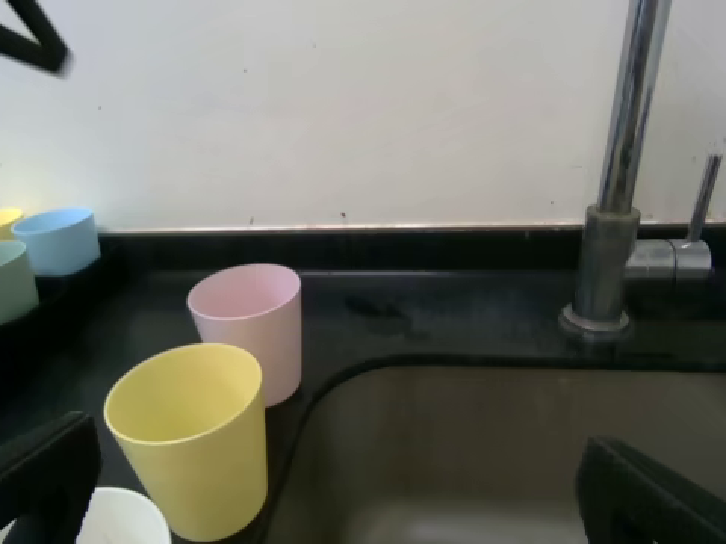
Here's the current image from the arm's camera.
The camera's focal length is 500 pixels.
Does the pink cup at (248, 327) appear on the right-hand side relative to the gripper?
No.
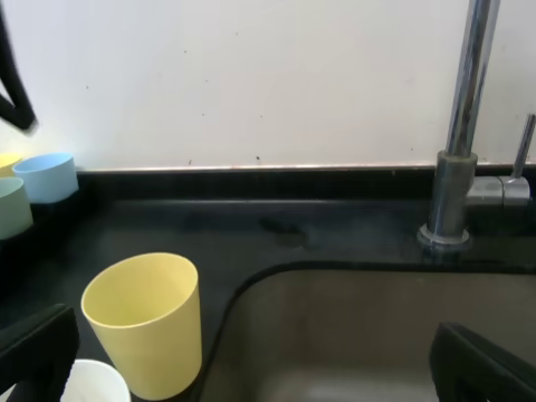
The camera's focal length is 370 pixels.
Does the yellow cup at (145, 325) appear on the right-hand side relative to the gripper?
No.
